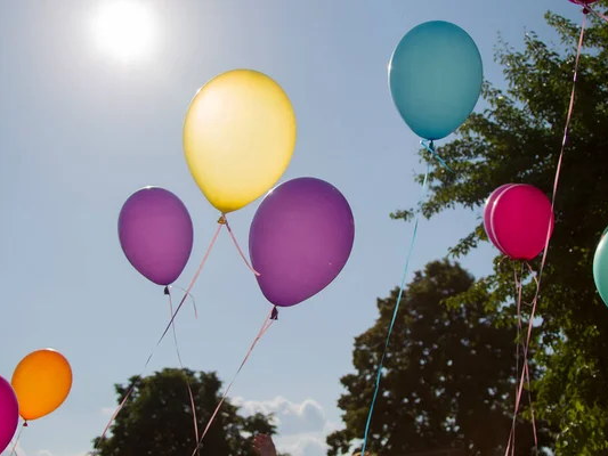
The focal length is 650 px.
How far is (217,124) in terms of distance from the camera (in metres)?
4.26

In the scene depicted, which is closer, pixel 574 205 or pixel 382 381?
pixel 574 205

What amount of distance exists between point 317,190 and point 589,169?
5.49 meters

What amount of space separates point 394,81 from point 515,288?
5294 mm

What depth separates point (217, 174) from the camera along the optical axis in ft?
14.3

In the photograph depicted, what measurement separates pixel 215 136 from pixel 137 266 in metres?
1.61

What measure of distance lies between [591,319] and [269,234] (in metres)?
5.94

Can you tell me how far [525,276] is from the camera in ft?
30.3

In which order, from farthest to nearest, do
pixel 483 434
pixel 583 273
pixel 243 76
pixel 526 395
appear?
pixel 483 434 > pixel 526 395 > pixel 583 273 > pixel 243 76

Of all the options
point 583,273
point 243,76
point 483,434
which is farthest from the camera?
point 483,434

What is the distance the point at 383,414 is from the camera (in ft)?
73.0

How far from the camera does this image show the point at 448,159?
9.94 meters

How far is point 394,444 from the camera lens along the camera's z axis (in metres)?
21.7

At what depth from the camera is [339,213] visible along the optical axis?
4.29 meters

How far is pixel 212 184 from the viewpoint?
4383mm

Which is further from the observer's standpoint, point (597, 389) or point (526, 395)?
point (526, 395)

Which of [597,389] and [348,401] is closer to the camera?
[597,389]

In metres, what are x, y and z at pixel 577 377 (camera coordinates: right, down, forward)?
(3.70, 2.03, 8.75)

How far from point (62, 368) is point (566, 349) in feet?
22.0

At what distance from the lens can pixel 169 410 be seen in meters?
27.7

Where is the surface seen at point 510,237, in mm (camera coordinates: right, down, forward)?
(1660, 78, 5206)

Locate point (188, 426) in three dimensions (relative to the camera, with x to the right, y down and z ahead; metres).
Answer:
(-4.95, 8.54, 27.79)

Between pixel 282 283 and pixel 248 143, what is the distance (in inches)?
37.4
